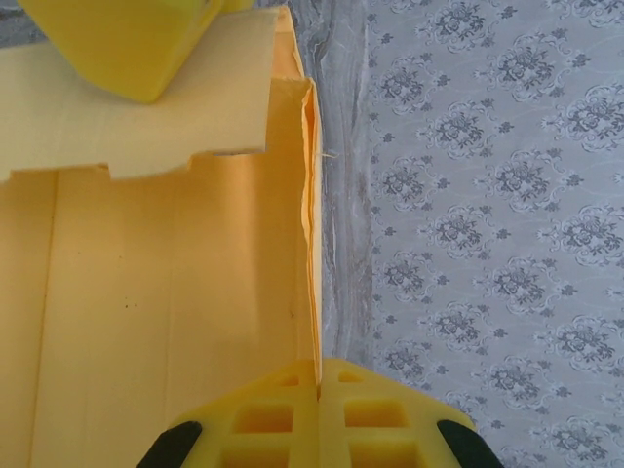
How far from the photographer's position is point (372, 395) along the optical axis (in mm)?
72

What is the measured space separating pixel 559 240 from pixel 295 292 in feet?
1.26

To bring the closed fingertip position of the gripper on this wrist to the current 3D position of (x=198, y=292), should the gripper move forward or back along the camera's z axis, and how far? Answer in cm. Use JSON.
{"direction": "forward", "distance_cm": 3.9}

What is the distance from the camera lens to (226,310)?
0.13m

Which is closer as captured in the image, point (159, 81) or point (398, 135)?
point (159, 81)

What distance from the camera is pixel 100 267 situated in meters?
0.13

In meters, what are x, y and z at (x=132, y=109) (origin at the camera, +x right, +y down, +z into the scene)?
(-0.039, -0.027, 0.082)

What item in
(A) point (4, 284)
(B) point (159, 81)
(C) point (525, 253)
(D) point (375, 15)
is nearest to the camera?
(B) point (159, 81)

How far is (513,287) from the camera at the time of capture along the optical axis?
1.403ft

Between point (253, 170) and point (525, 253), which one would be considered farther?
point (525, 253)

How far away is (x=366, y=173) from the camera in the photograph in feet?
1.45

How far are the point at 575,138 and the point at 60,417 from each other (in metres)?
0.46

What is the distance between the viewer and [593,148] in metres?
0.38

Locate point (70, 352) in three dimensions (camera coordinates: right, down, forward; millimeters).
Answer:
(-83, 40, 128)

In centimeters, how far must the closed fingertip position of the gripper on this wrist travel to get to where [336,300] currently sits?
28.8

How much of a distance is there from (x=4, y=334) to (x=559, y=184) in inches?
17.97

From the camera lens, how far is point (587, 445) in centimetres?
41.8

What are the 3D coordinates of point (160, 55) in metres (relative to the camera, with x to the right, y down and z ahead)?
(-0.027, -0.031, 0.066)

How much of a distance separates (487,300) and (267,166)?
0.40 metres

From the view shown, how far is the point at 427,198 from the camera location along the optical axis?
45.6cm

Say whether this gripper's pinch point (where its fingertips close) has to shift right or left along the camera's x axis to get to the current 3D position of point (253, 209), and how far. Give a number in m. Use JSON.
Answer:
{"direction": "left", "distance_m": 0.022}

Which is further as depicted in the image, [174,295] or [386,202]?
[386,202]

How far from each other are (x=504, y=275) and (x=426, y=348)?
133 mm

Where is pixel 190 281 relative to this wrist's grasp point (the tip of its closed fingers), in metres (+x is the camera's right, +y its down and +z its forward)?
(-0.044, -0.019, 0.040)

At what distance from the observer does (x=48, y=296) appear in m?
0.13

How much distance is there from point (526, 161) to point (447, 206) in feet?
0.31

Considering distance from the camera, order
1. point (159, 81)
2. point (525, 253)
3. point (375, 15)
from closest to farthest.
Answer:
point (159, 81) < point (525, 253) < point (375, 15)
